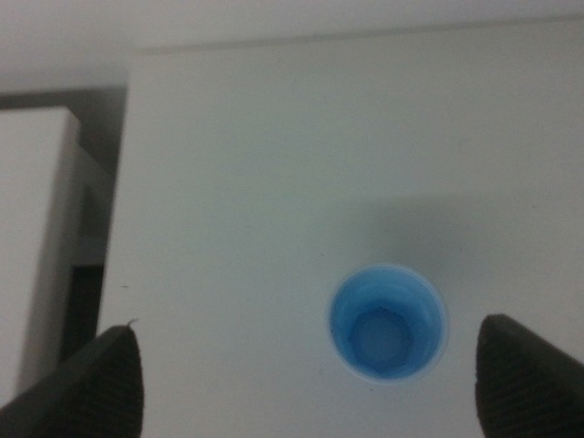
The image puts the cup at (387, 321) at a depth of 39.4cm.
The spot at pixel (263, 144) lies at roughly 46.5cm from the camera.
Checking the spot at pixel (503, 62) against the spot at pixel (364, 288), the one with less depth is the spot at pixel (364, 288).
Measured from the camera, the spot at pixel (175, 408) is 39.6cm away.
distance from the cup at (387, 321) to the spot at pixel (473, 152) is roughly 15.5cm
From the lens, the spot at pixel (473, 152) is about 43.9cm away.
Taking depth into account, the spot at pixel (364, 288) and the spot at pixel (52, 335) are 26.6cm apart.
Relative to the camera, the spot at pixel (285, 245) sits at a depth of 43.0cm.
